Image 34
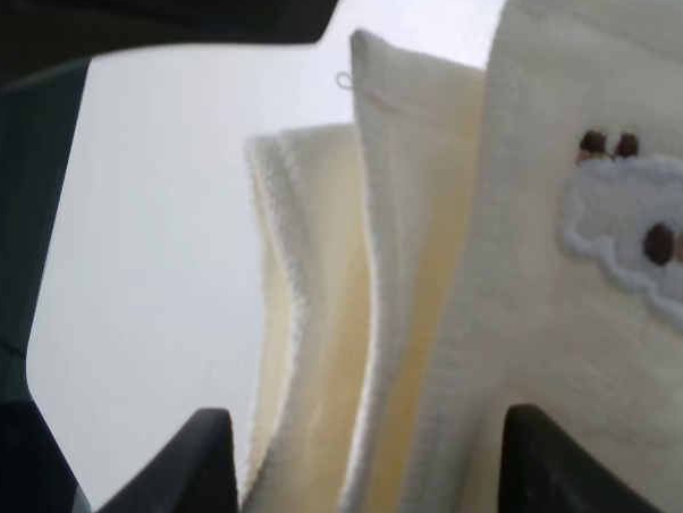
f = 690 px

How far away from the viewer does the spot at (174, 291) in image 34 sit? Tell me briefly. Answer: Roughly 14.0 inches from the viewpoint.
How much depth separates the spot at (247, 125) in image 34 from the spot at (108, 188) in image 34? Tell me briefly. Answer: By about 4.5 inches.
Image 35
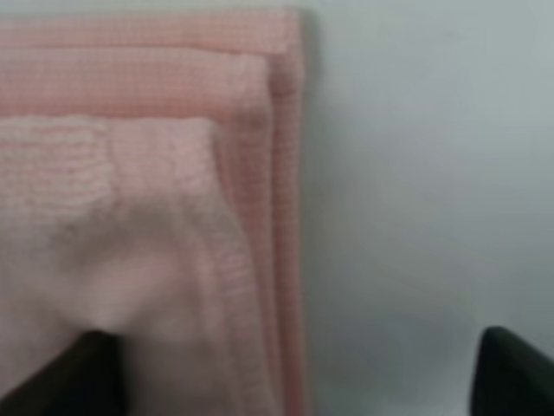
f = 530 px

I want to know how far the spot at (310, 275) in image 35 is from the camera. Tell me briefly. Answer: The depth is 4.7 inches.
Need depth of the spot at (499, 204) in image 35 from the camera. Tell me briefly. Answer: The depth is 4.6 inches.
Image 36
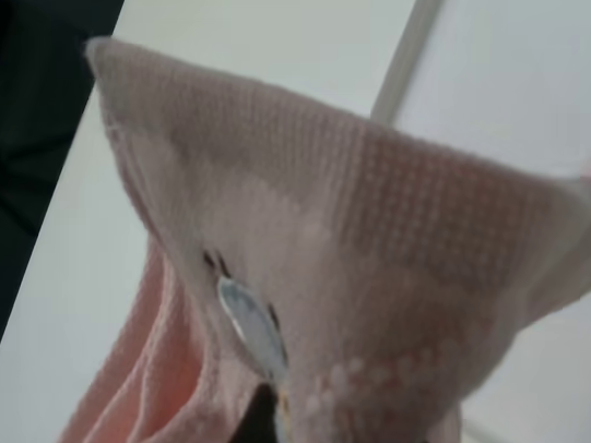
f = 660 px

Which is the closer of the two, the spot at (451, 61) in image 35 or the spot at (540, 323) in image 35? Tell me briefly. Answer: That's the spot at (451, 61) in image 35.
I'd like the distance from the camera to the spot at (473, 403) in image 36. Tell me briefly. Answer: It's about 12.5 inches away.
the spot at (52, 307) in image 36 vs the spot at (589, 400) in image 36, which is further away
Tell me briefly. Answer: The spot at (52, 307) in image 36 sits farther back.
